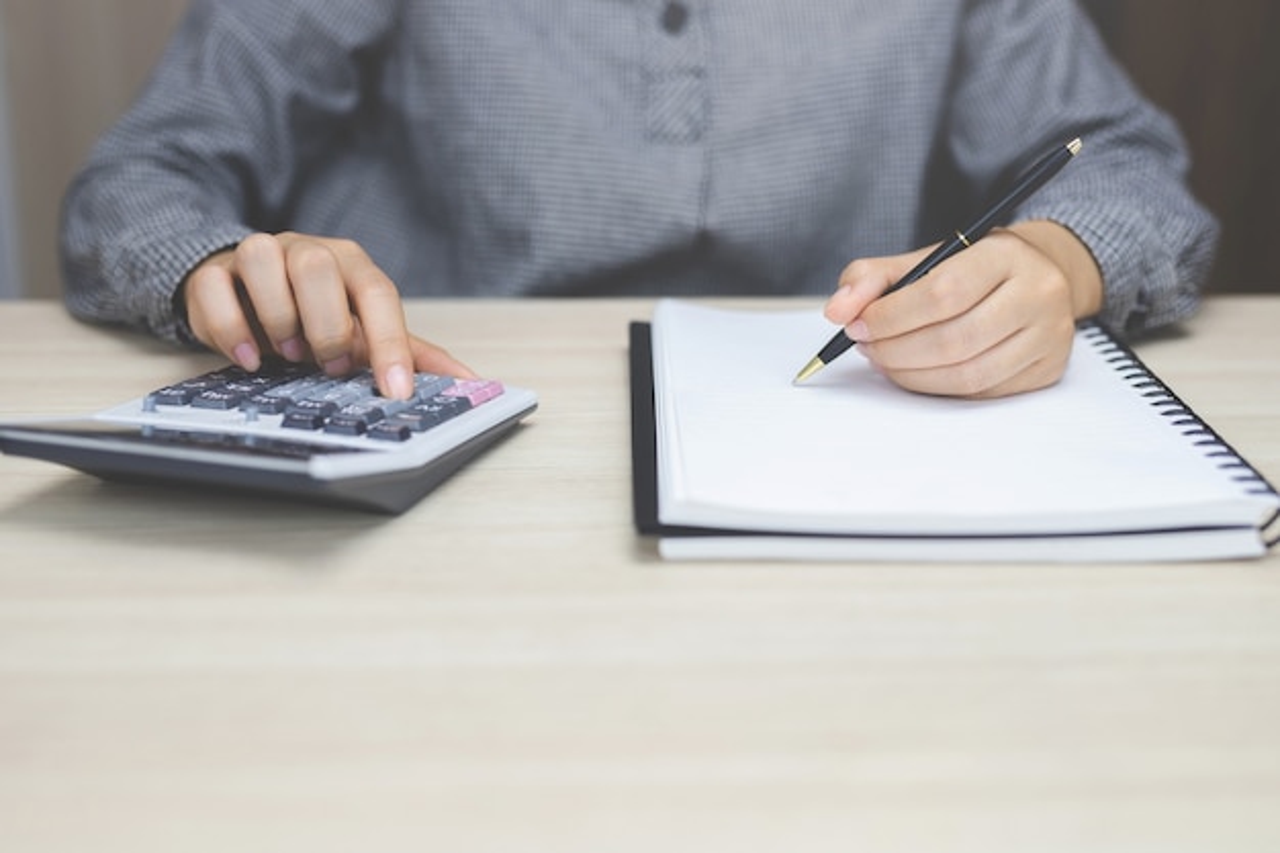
farther from camera (the white page vs the spot at pixel <765, 657>):
the white page
depth to the pen at pixel <957, 242>:
68 cm
camera-to-spot at pixel <121, 453> distance:
58 cm
distant one of the spot at pixel <790, 479>, the spot at pixel <1045, 316>:
the spot at pixel <1045, 316>
